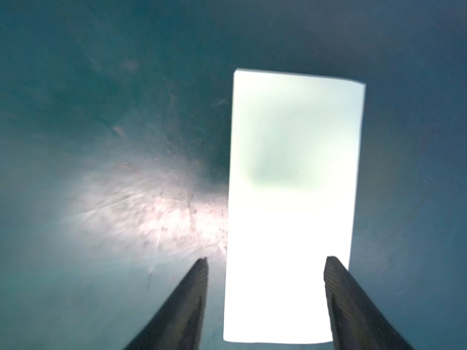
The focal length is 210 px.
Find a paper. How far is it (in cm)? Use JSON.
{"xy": [297, 115], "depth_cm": 15.7}
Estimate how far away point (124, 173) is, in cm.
14.2
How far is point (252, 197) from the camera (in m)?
0.160
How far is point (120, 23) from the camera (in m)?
0.129
